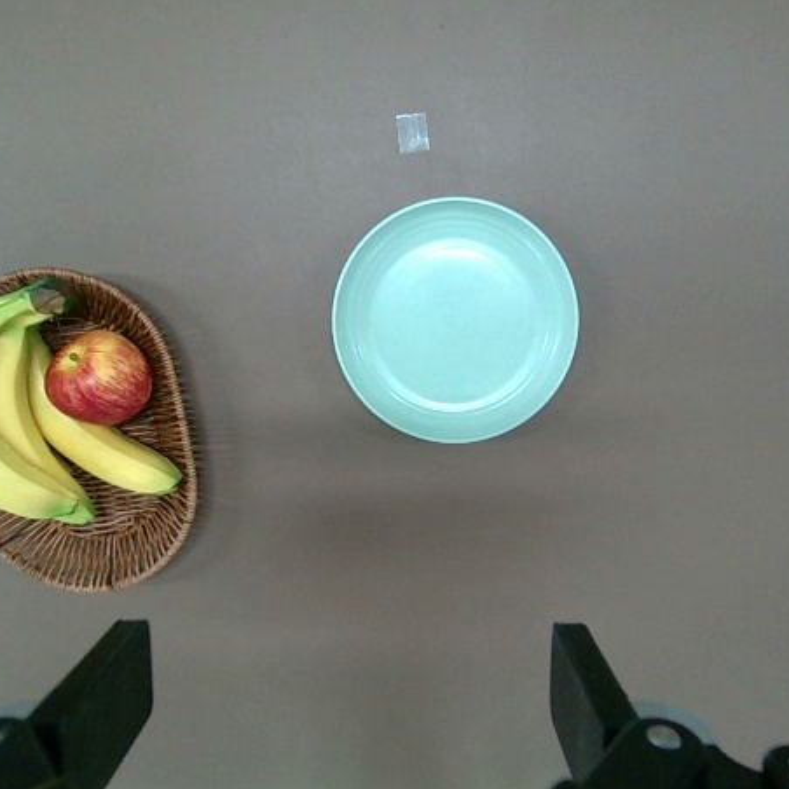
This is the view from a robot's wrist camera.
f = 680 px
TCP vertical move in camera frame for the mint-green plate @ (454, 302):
Up
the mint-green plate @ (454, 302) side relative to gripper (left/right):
Right
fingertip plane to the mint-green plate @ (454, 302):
404mm
